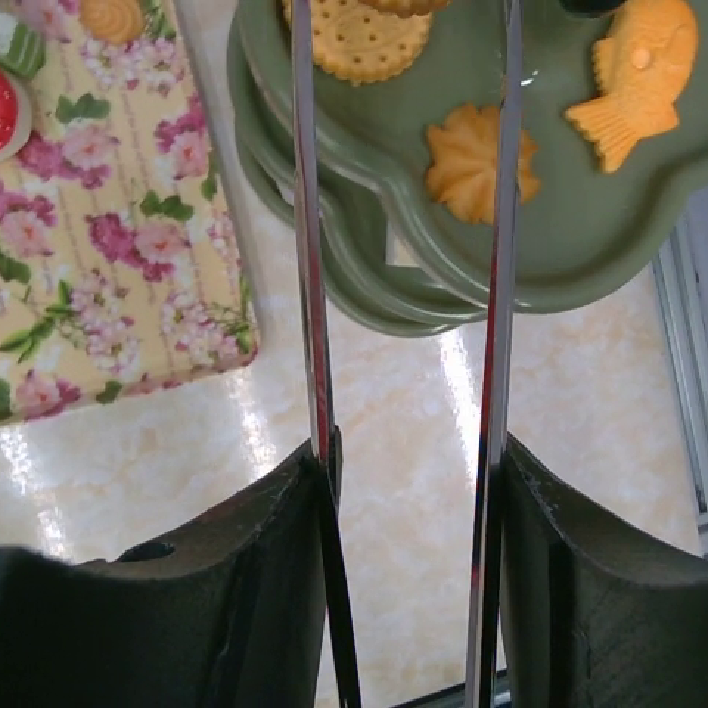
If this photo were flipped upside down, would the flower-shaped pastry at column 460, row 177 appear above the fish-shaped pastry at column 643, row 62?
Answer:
yes
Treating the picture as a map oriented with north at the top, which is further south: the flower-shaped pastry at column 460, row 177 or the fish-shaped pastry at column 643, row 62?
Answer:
the flower-shaped pastry
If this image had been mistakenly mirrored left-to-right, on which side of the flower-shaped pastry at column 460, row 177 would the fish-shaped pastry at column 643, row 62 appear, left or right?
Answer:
left
